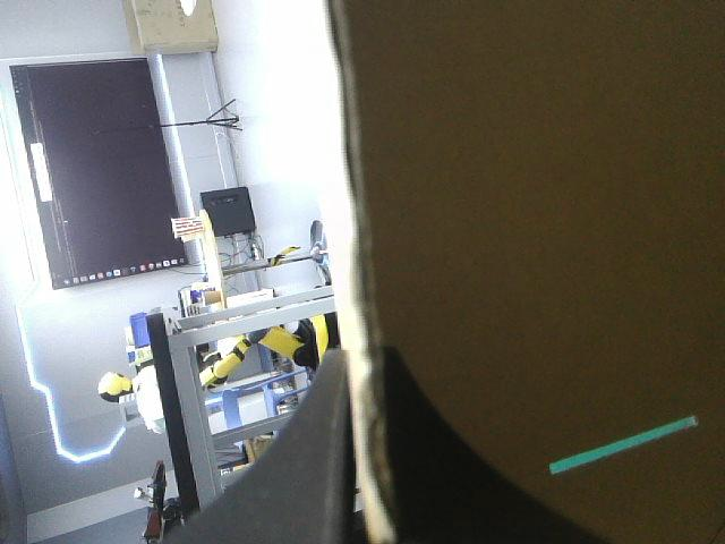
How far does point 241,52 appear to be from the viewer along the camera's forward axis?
18.501 feet

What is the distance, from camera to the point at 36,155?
5399 millimetres

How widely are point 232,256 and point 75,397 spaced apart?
6.642ft

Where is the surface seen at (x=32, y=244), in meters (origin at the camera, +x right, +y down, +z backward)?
(-3.089, 0.001, -5.362)

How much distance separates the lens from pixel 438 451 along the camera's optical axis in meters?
0.078

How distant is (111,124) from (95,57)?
65.3 cm

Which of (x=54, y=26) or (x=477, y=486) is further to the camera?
(x=54, y=26)

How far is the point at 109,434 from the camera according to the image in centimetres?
558.7

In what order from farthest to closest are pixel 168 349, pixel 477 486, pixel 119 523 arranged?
1. pixel 119 523
2. pixel 168 349
3. pixel 477 486

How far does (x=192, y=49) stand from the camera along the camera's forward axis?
6050 millimetres

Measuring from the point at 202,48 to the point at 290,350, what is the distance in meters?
3.388

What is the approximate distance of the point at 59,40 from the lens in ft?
17.984

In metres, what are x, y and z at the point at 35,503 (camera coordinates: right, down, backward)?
(-3.028, 2.441, -5.307)

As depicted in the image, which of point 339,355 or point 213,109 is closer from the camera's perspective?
point 339,355

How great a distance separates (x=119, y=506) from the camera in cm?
543.4

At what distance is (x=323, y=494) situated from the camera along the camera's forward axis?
0.222 feet

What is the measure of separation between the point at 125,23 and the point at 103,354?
333.3cm

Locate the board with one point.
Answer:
(544, 228)
